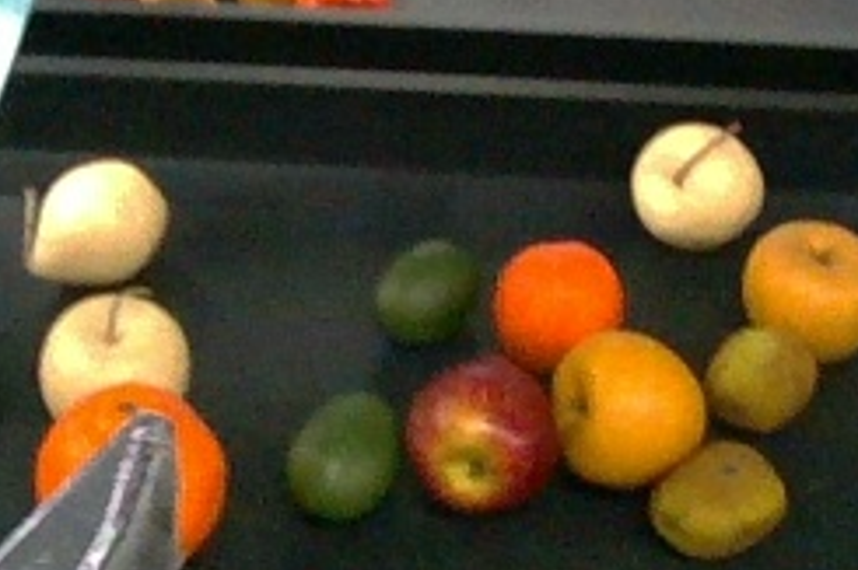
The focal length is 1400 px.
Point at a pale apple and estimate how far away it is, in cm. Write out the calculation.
Location: (698, 187)
Endpoints: (649, 232), (741, 141)
Size in pixels = sqrt((741 - 649)^2 + (232 - 141)^2) = 129 px
Actual size: about 8.8 cm
Depth = focal length * actual size / size in pixels = 1400 * 8.8 / 129 = 95.5 cm
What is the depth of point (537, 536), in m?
0.741
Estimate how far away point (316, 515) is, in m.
0.748
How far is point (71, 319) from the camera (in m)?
0.787
